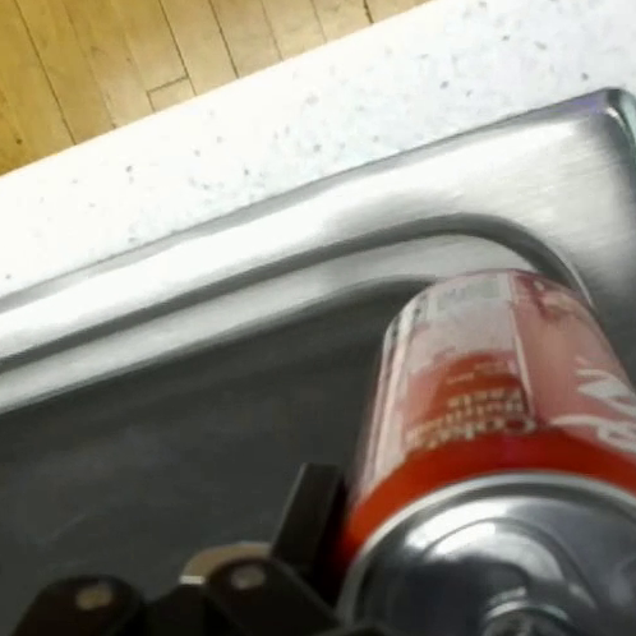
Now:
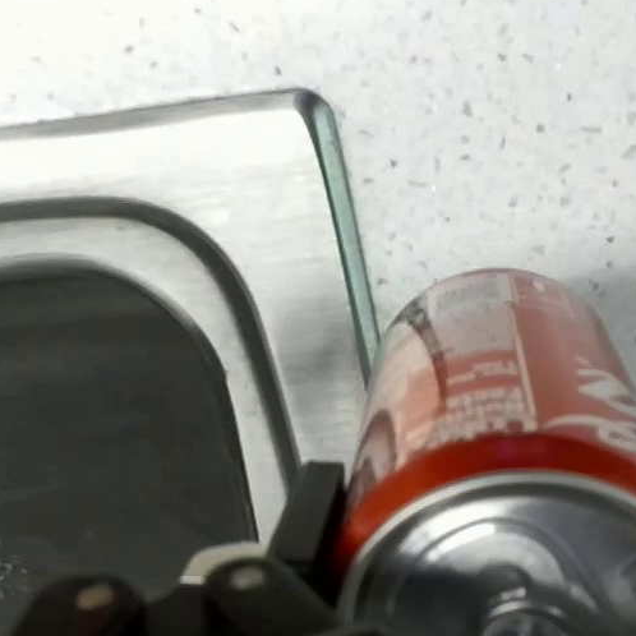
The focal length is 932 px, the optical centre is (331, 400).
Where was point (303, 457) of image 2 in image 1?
out of view
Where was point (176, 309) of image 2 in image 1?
hidden
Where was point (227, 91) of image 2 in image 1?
[539, 103]
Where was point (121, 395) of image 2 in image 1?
hidden
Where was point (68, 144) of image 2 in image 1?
[398, 177]
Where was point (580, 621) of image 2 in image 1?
moved
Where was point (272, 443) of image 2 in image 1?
hidden
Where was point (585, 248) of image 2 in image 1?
out of view
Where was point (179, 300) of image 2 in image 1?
hidden
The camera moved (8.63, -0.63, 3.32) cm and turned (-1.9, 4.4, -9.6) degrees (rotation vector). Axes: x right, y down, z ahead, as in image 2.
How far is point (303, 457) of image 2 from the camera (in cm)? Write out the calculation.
Match in image 1: out of view, so can't triangulate
Depth ≈ 28.6 cm
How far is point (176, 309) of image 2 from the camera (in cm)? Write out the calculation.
Match in image 1: hidden, so can't triangulate
Depth ≈ 28.5 cm
